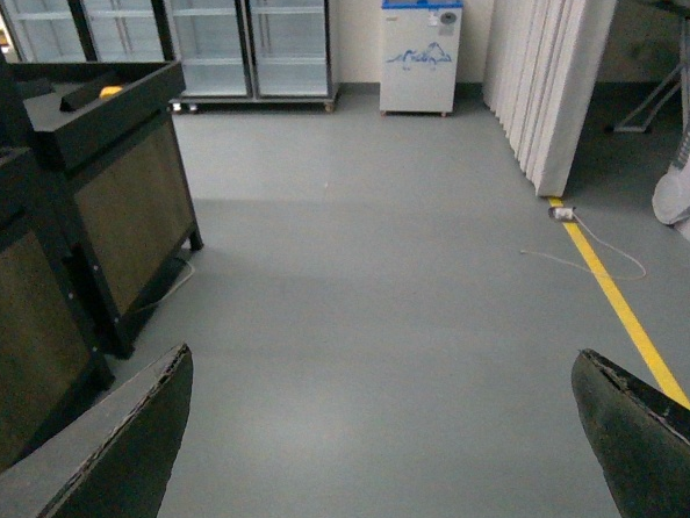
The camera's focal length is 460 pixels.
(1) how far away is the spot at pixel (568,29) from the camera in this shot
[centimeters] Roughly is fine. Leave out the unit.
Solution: 188
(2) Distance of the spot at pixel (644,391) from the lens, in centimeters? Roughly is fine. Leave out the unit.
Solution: 8
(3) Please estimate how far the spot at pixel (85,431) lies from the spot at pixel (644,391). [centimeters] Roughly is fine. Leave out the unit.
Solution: 9
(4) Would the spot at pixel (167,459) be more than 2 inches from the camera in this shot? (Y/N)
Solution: Y
